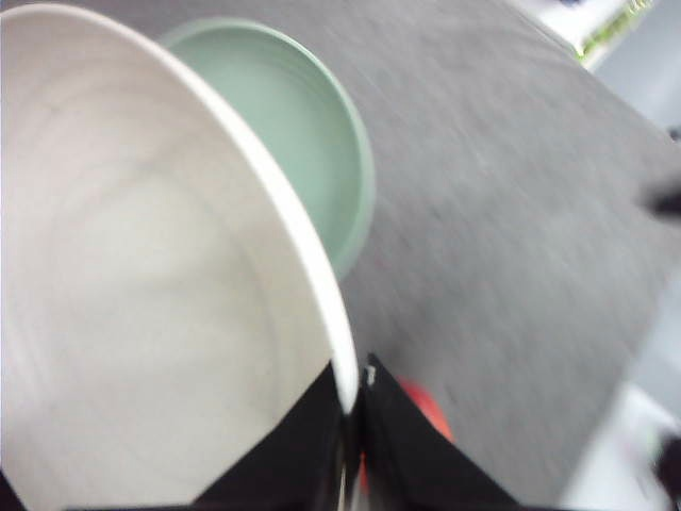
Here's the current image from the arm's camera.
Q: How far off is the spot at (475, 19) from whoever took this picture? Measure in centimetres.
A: 65.6 centimetres
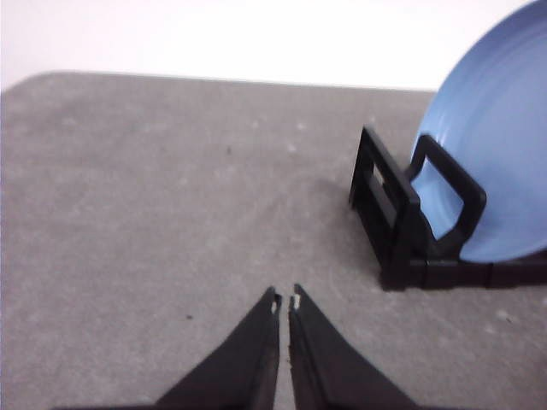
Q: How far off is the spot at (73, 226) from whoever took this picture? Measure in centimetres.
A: 33.0 centimetres
